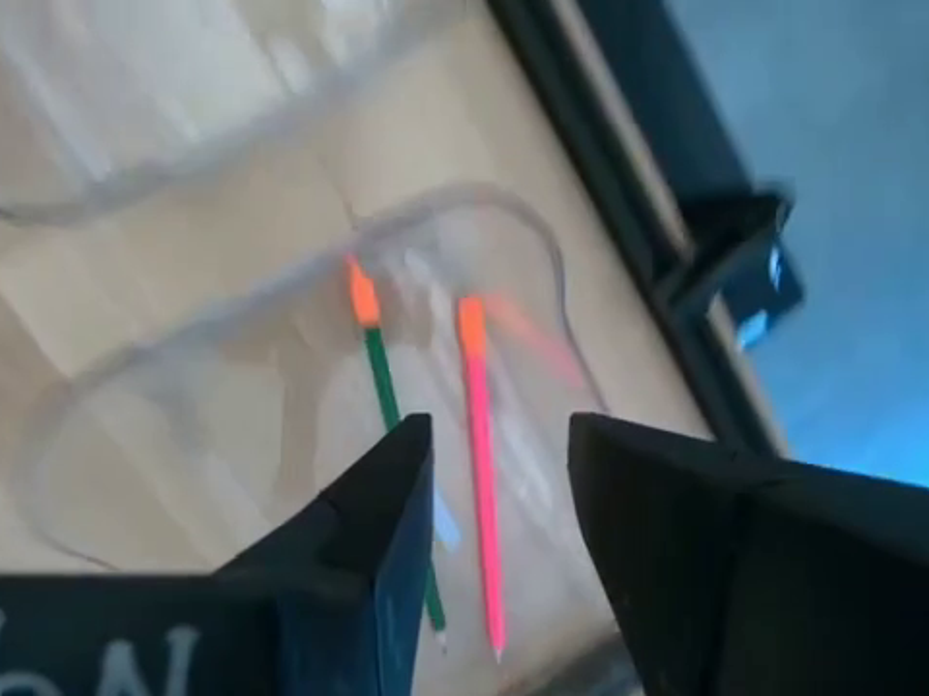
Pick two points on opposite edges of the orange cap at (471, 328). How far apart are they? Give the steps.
Actual span ≈ 2.7 cm
Opposite edges: (471, 298), (471, 354)
Span in pixels = 354 - 298 = 56 px
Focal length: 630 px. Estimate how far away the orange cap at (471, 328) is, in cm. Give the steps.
Distance = focal length · actual span / span in pixels = 630 · 2.7 / 56 = 30.4 cm
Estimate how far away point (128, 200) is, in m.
0.26
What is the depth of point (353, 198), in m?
0.28
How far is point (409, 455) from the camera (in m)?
0.09
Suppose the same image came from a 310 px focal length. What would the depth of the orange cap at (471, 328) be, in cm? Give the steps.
Distance = focal length · actual span / span in pixels = 310 · 2.7 / 56 = 14.9 cm
